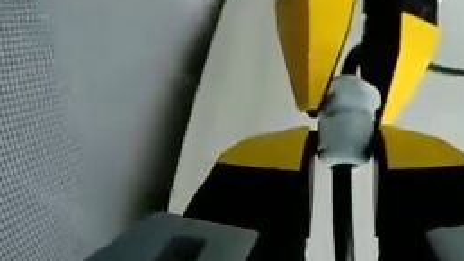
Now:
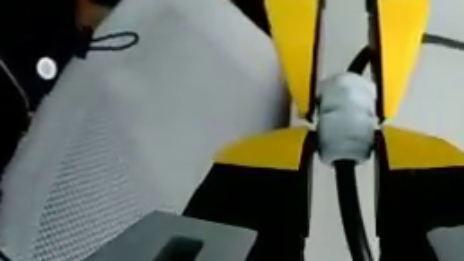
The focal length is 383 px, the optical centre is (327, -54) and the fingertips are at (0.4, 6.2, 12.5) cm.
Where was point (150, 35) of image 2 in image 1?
out of view
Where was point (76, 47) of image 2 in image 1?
out of view
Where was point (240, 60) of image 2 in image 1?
out of view
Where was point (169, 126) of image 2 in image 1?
[92, 34]
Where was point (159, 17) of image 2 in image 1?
out of view
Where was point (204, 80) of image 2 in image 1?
out of view
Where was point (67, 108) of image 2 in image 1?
out of view
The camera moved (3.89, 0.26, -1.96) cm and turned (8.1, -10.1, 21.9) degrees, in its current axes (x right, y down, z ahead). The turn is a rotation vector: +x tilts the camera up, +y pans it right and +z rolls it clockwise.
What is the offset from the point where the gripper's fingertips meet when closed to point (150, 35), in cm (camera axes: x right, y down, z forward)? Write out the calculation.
In image 1: out of view, so can't triangulate
Depth ≈ 30.3 cm
Right of the camera ≈ -15.5 cm
Down from the camera ≈ 7.7 cm
From the fingertips = (right, down, depth) - fingertips = (-15.5, 7.7, 30.3) - (0.4, 6.2, 12.5) = (-15.9, 1.5, 17.8) cm
Is that point where the fingertips would close? no
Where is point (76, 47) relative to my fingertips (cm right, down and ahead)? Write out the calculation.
In image 1: out of view, so can't triangulate
Depth ≈ 24.2 cm
Right of the camera ≈ -19.3 cm
Down from the camera ≈ 7.8 cm
From the fingertips = (right, down, depth) - fingertips = (-19.3, 7.8, 24.2) - (0.4, 6.2, 12.5) = (-19.7, 1.6, 11.7) cm
Is that point where the fingertips would close? no
